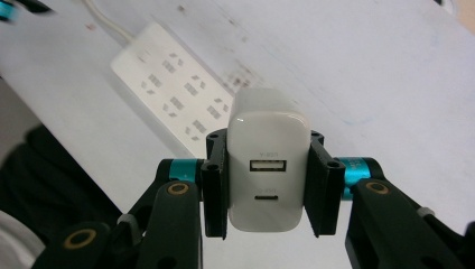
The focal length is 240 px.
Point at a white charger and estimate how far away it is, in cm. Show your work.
Position in the image: (269, 132)
Edge pixels: (230, 157), (305, 164)
Size in the image = sqrt((305 - 230)^2 + (164 - 157)^2) = 75 px
True size: about 2.9 cm
Distance from the camera = focal length * true size / size in the image = 240 * 2.9 / 75 = 9.3 cm
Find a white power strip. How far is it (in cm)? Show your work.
Position in the image: (165, 76)
Edge pixels: (153, 114), (201, 66)
Size in the image = sqrt((201 - 153)^2 + (114 - 66)^2) = 68 px
True size: about 8.5 cm
Distance from the camera = focal length * true size / size in the image = 240 * 8.5 / 68 = 30.0 cm
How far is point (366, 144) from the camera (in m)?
0.317
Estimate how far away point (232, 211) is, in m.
0.103
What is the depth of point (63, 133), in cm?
34.6
